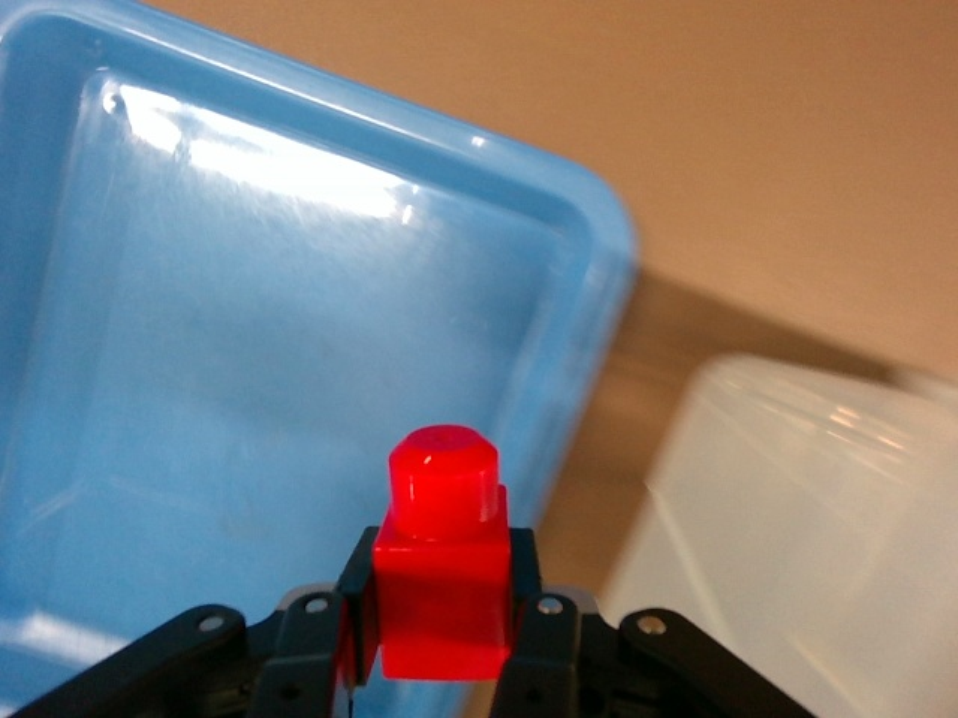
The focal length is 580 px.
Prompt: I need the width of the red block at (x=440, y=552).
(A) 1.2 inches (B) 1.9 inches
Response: (A) 1.2 inches

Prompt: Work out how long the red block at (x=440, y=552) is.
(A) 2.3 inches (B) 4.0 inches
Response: (A) 2.3 inches

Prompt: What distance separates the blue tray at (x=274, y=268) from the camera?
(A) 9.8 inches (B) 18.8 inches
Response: (A) 9.8 inches

